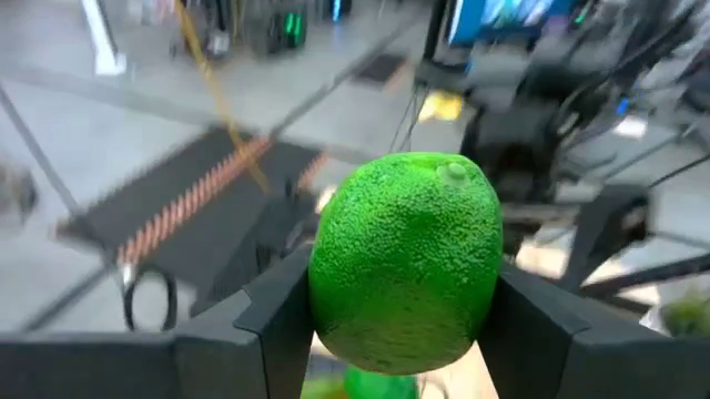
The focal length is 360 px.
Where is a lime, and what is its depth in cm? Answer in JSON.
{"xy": [405, 264], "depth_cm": 8.0}
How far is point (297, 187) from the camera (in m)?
1.340
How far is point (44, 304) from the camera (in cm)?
155.2
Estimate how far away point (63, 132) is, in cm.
267.9
